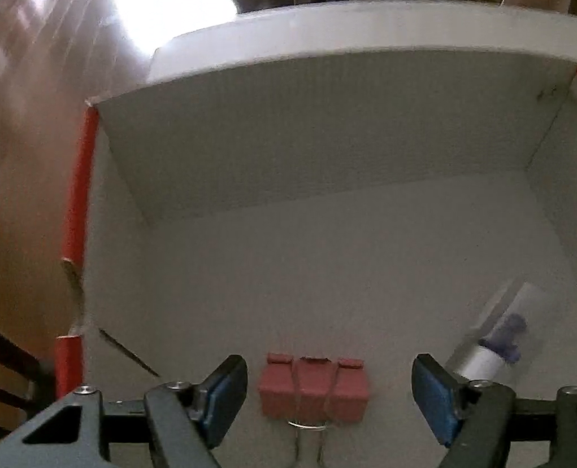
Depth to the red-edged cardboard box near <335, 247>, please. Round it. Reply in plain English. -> It's about 10 inches away.
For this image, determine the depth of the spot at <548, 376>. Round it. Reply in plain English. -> It's about 8 inches away.
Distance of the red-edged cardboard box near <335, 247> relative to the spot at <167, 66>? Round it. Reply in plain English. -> That's roughly 9 inches.
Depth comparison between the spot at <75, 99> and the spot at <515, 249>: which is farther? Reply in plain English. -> Looks like the spot at <75, 99>.
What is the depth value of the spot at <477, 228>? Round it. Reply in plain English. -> Depth: 10 inches.
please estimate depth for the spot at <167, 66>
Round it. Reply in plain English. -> Estimated at 14 inches.
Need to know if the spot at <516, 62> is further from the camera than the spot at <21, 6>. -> No.
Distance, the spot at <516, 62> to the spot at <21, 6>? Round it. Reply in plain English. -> Looks like 128 inches.
